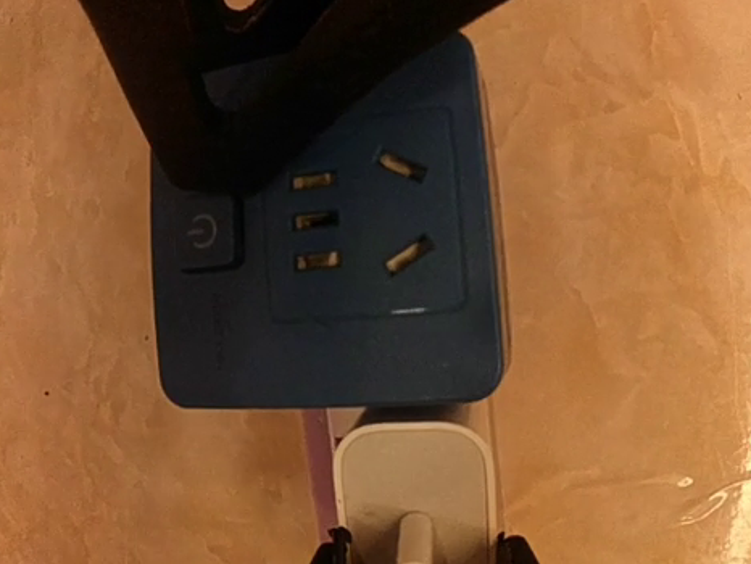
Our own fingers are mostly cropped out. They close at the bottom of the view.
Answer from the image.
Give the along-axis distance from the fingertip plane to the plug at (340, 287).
0.6 inches
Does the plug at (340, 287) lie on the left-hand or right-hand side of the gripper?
left
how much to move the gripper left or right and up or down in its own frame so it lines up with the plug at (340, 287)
0.5 inches to the left, then 1.9 inches up
